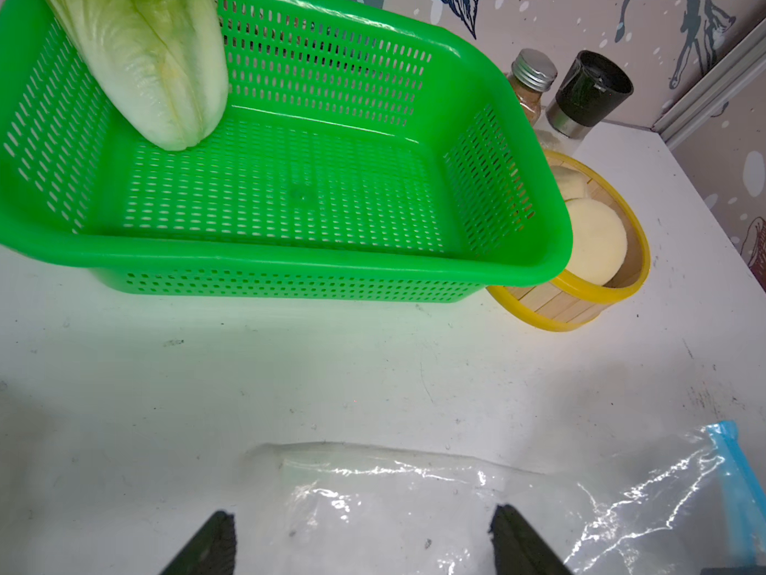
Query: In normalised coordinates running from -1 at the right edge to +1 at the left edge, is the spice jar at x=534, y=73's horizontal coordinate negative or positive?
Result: negative
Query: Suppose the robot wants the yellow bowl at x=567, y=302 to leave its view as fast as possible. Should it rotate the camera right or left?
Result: left
